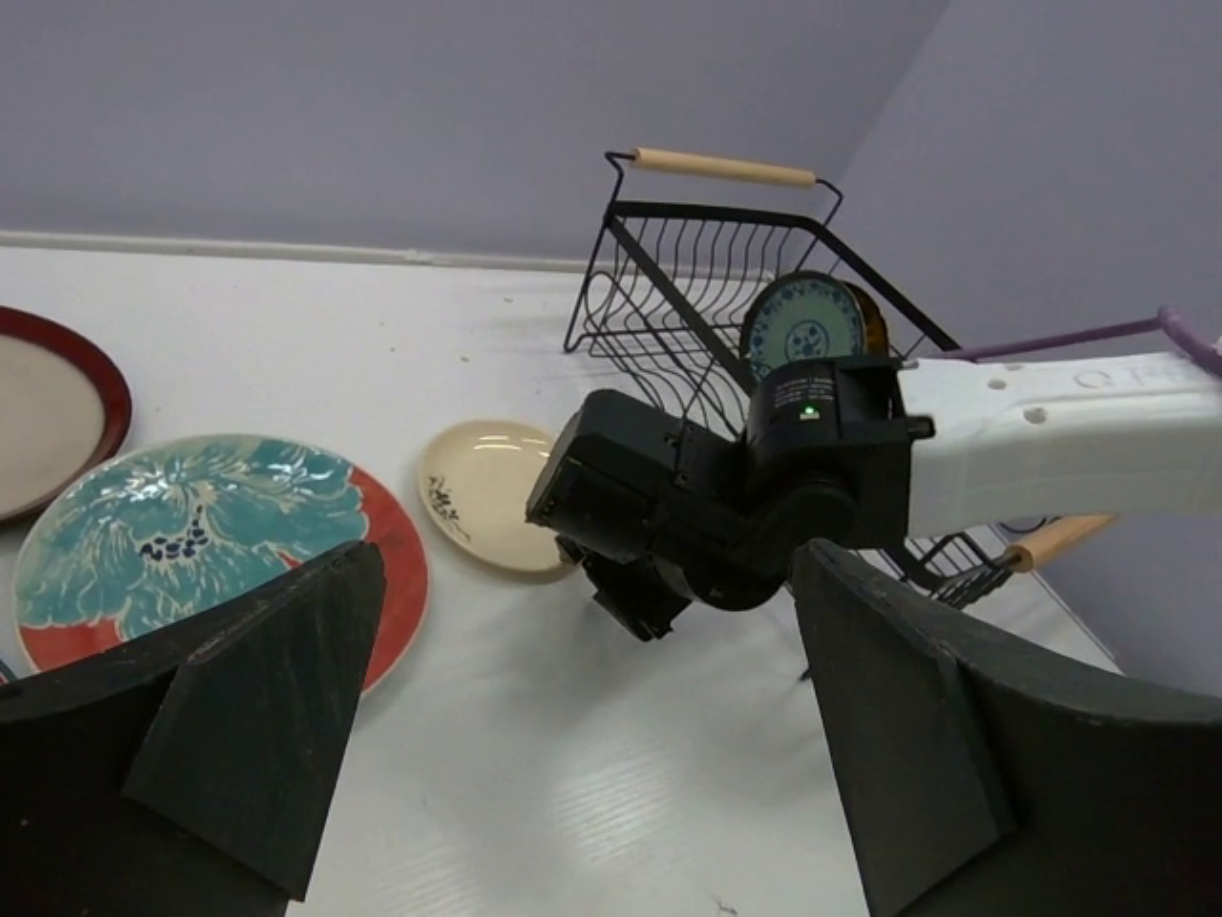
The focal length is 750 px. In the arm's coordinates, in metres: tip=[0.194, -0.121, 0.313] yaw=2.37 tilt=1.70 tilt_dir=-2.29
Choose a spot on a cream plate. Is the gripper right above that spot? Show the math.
Cream plate: pixel (478, 476)
Going straight down, the gripper lands: below the image
Gap right in the image ≈ 0.004 m
Gap up in the image ≈ 0.322 m
Image right, in the arm's axes = (cos(yaw), sin(yaw)) = (cos(2.37), sin(2.37)) = (-0.717, 0.697)
Image up, in the arm's axes = (-sin(yaw), cos(yaw)) = (-0.697, -0.717)
Move = gap right * image right + gap up * image up = 0.004 * (-0.717, 0.697) + 0.322 * (-0.697, -0.717) = (-0.227, -0.228) m
Target = tip + move = (0.194, -0.121) + (-0.227, -0.228) = (-0.033, -0.349) m
Length of the move = sqrt((-0.227)^2 + (-0.228)^2) = 0.322 m
Lined up (within 0.02 m)? 0.322 >= 0.02, so no
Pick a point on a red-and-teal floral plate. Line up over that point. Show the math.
Red-and-teal floral plate: pixel (176, 526)
Going straight down, the gripper lands: below the image
Gap right in the image ≈ -0.167 m
Gap up in the image ≈ 0.205 m
Image right, in the arm's axes = (cos(yaw), sin(yaw)) = (cos(2.37), sin(2.37)) = (-0.717, 0.697)
Image up, in the arm's axes = (-sin(yaw), cos(yaw)) = (-0.697, -0.717)
Move = gap right * image right + gap up * image up = -0.167 * (-0.717, 0.697) + 0.205 * (-0.697, -0.717) = (-0.023, -0.263) m
Target = tip + move = (0.194, -0.121) + (-0.023, -0.263) = (0.171, -0.384) m
Length of the move = sqrt((-0.023)^2 + (-0.263)^2) = 0.264 m
Lined up before the move (within 0.02 m)? 0.264 >= 0.02, so no
